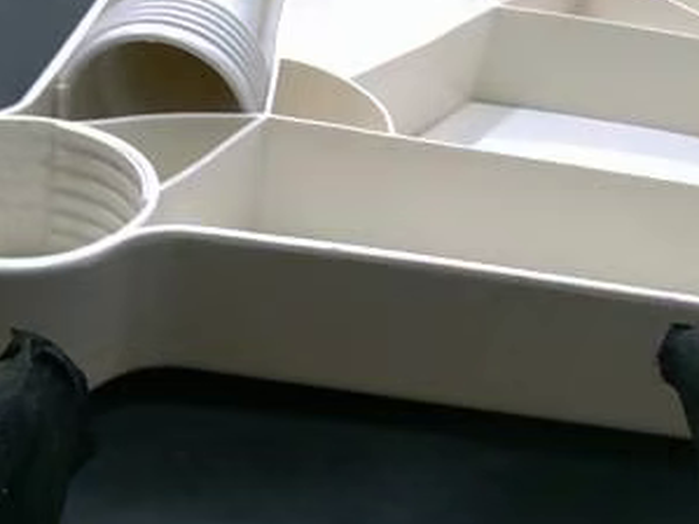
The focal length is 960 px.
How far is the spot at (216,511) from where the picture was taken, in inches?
approximately 6.6 in

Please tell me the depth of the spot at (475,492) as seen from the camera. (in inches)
approximately 7.1 in

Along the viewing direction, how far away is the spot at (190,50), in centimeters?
approximately 20.4 cm

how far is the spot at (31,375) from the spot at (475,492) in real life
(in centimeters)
approximately 11.2 cm

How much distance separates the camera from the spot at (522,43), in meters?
approximately 0.306 m

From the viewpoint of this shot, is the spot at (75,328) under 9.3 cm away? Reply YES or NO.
NO

